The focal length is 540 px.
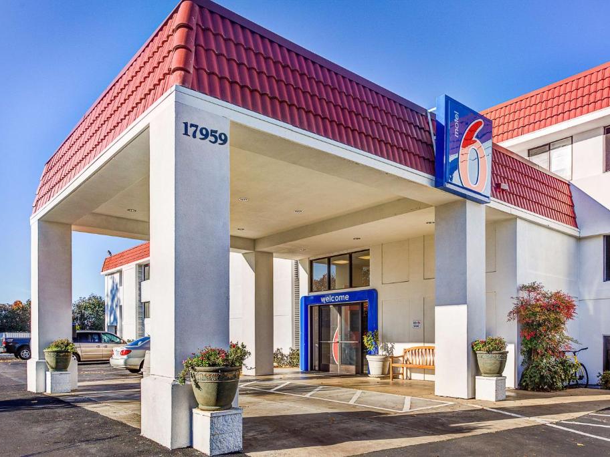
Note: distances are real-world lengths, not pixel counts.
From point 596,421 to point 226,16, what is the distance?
28.0ft

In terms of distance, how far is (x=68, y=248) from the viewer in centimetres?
1277

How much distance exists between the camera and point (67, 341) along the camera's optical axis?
12.0 m

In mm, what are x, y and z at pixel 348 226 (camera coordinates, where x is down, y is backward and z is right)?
(-43, -13880, 1124)

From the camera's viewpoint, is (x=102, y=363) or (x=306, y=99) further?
(x=102, y=363)

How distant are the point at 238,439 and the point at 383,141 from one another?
5.53 meters

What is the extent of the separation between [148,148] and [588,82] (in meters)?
12.4

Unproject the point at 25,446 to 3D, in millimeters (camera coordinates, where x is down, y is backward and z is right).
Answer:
(2761, -6891, -3530)

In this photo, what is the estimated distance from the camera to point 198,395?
623cm

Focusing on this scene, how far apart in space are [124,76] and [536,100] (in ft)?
40.3

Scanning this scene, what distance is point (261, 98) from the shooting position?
25.3 feet

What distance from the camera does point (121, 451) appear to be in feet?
20.8

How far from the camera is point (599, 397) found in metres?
11.7

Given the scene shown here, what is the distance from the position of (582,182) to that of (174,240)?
12.5m

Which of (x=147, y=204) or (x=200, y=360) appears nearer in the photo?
(x=200, y=360)

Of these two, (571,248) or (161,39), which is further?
(571,248)

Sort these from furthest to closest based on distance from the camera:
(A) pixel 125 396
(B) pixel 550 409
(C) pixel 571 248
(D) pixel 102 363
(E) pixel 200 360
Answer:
1. (D) pixel 102 363
2. (C) pixel 571 248
3. (A) pixel 125 396
4. (B) pixel 550 409
5. (E) pixel 200 360

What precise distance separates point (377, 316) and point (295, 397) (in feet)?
19.6

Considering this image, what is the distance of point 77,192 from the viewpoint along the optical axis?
34.5 ft

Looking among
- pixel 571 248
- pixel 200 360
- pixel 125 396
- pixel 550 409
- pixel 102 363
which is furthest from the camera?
pixel 102 363

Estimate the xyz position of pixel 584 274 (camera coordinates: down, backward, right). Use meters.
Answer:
(1.26, -14.87, 7.72)

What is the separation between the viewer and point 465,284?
10.9 meters

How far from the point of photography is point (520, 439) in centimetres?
746
